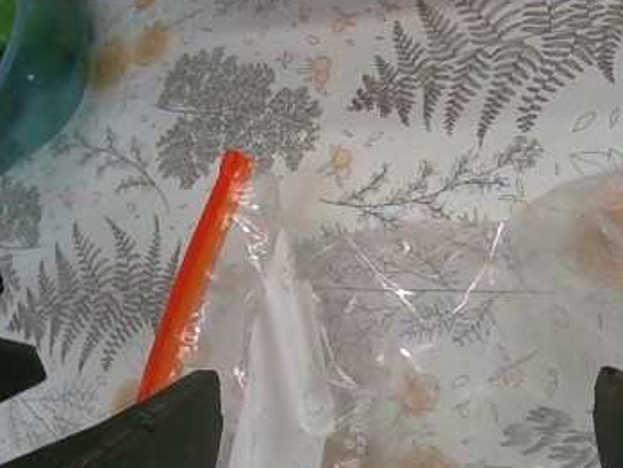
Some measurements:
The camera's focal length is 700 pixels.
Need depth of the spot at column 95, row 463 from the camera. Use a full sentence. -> The range from the camera to the spot at column 95, row 463 is 0.095 meters.
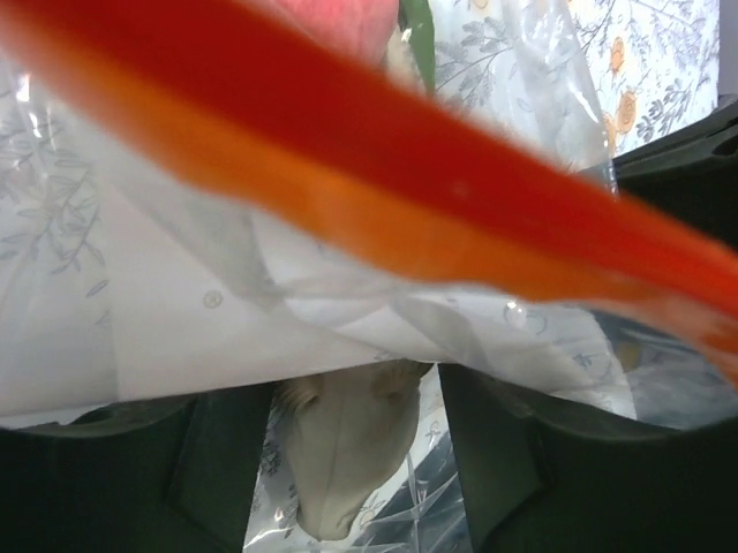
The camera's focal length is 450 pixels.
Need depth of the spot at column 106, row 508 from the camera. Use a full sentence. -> The range from the camera to the spot at column 106, row 508 is 0.055 meters.
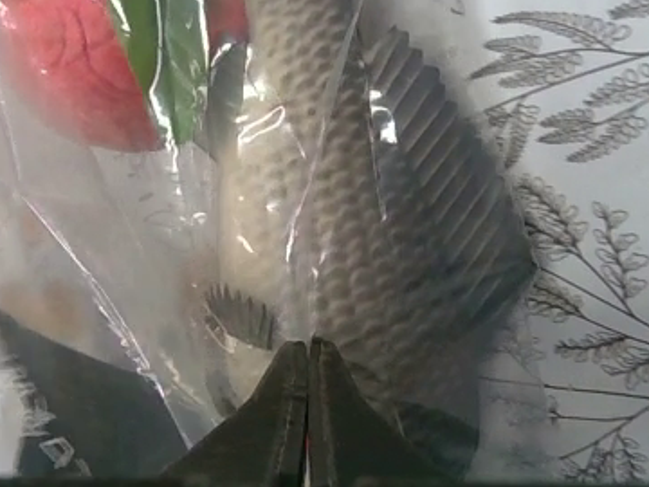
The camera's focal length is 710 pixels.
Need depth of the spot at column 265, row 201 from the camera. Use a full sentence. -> The range from the camera to the spot at column 265, row 201 is 0.159 meters.
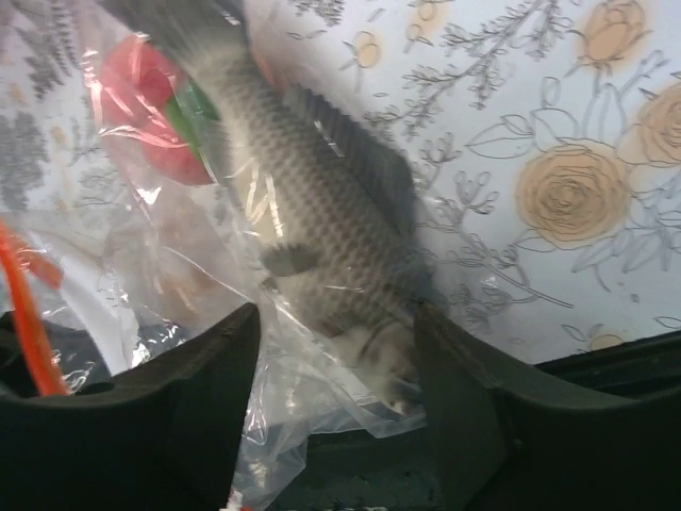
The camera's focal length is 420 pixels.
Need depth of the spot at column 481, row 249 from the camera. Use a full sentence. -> The range from the camera to the spot at column 481, row 249 is 0.184 meters.
